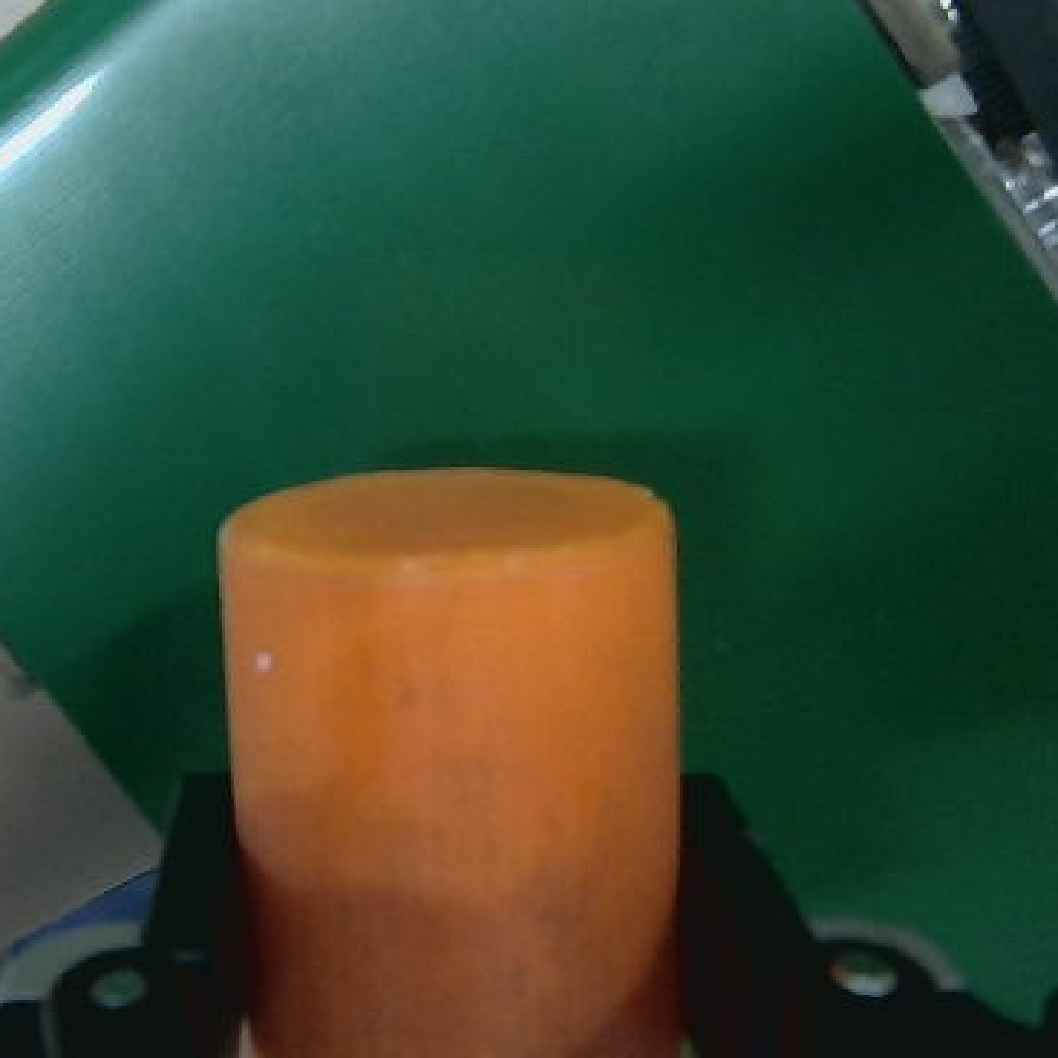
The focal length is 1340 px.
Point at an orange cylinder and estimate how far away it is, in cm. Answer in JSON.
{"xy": [454, 670], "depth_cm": 12.2}
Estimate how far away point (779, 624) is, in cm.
18.5
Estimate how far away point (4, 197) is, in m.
0.19
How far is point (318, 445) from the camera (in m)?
0.19
